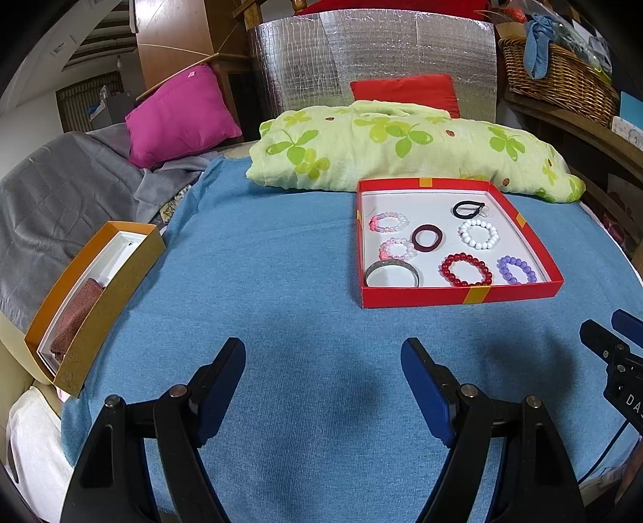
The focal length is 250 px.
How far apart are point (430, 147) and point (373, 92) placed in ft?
1.93

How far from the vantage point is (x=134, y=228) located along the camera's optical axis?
0.42m

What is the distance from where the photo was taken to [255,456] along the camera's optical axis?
0.547 ft

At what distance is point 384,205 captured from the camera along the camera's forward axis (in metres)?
0.39

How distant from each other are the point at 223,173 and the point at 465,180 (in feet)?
1.87

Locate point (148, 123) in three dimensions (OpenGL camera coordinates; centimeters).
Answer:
(-56.7, 50.0, -54.1)

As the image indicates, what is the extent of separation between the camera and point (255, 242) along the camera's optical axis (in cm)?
38.0

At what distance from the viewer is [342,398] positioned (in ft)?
0.64

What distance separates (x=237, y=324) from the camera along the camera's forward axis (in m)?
0.27

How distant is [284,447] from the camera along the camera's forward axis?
0.561ft

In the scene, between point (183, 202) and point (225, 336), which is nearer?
point (225, 336)

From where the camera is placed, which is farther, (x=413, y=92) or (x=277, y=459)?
(x=413, y=92)

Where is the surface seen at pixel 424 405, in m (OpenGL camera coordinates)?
(0.038, -0.047, -0.076)

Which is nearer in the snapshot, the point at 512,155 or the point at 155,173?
the point at 512,155

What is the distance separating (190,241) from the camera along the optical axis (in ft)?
1.41

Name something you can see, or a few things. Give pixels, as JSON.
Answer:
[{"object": "folded reddish cloth", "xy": [76, 318]}]

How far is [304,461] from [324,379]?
78 mm

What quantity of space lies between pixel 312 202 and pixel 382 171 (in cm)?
14.4
